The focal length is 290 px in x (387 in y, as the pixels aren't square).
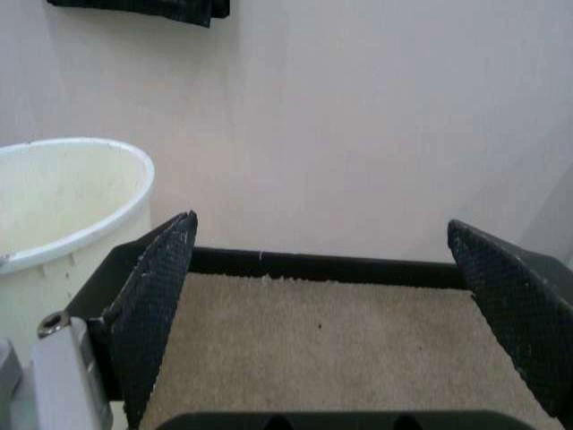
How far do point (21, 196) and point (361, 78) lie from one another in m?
0.560

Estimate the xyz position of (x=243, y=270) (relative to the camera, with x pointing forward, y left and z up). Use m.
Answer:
(0.675, 0.093, -0.092)

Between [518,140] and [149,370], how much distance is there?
0.697 meters

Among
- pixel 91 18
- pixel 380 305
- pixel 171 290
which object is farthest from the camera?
pixel 380 305

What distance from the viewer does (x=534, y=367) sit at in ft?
0.262

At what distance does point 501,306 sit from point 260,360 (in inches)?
19.00

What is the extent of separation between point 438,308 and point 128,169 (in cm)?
65.0

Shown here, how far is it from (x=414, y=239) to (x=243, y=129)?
413 mm

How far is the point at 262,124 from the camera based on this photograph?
0.558 metres

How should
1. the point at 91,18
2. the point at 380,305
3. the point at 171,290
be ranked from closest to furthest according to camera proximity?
the point at 171,290, the point at 91,18, the point at 380,305

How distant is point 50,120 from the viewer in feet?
1.828

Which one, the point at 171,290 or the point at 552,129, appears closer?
the point at 171,290

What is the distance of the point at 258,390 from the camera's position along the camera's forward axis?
0.485m

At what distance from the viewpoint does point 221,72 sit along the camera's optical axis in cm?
52.6

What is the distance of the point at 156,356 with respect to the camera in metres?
0.088

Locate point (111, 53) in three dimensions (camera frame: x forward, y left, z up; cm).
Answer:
(51.4, 30.9, 22.0)

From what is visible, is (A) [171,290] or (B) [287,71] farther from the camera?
(B) [287,71]

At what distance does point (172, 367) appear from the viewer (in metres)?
0.507

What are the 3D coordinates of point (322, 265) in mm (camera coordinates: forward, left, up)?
(671, -89, -83)

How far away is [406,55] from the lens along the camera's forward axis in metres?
0.506

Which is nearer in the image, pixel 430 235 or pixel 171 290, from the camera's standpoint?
pixel 171 290

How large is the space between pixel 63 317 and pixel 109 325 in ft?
0.036

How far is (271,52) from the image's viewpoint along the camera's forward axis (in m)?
0.510
